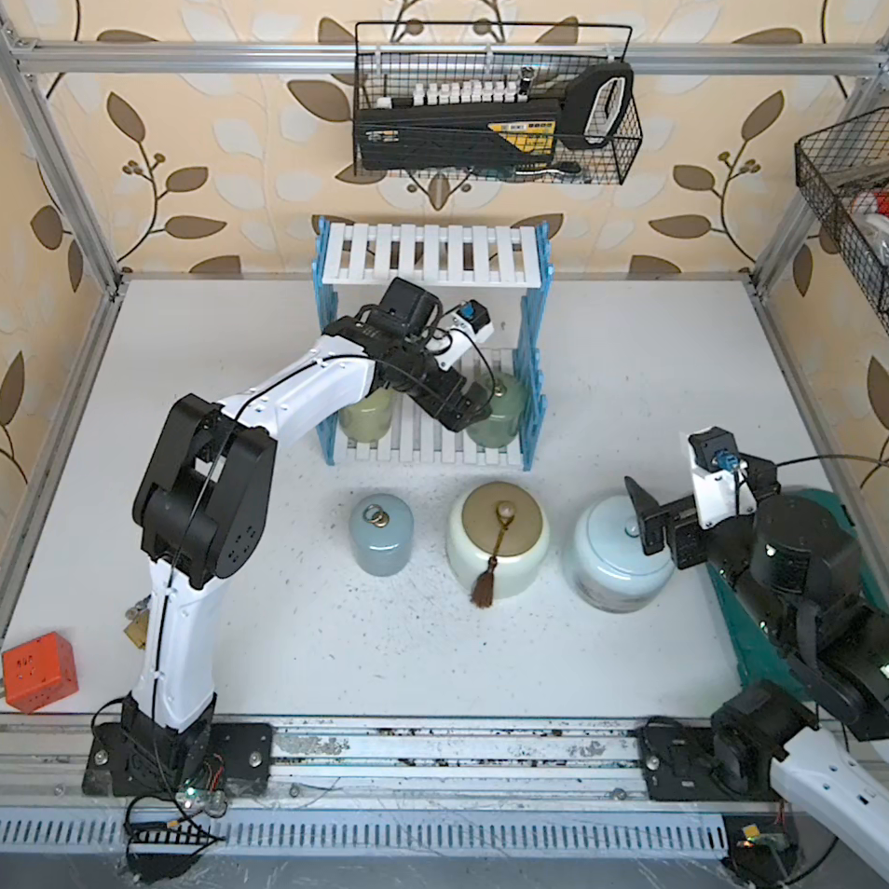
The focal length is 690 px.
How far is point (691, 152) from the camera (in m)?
1.065
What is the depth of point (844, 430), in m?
1.074
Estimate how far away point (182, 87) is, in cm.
98.8
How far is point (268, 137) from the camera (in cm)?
104.7
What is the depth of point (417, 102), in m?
0.852
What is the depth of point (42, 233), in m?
1.056
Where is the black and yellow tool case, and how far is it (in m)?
(593, 114), 0.884 m
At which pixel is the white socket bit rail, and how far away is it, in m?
(425, 95), 0.845 m
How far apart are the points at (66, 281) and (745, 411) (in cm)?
112.1
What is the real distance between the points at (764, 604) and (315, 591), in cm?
52.5
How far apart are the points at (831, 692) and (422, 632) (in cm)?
46.2
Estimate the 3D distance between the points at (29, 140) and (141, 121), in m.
0.165
